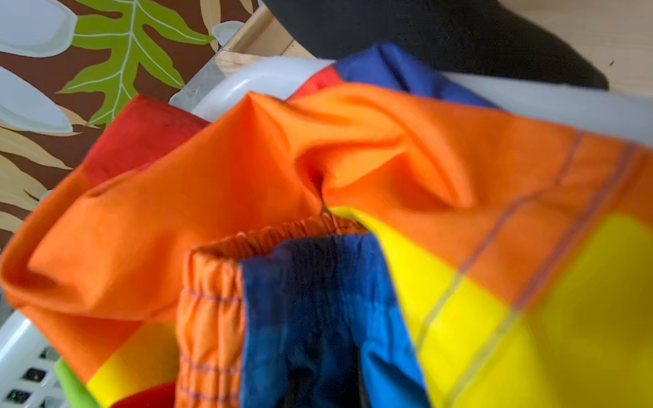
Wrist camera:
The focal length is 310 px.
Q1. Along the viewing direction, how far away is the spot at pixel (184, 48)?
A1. 0.509 m

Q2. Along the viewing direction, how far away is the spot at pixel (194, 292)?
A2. 0.066 m

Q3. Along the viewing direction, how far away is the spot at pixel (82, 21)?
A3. 0.415 m

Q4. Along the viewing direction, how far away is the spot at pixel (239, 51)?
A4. 0.330 m

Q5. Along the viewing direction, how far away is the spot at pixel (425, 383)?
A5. 0.070 m

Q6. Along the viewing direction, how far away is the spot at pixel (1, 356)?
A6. 0.132 m

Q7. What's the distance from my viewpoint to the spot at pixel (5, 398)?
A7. 0.138 m

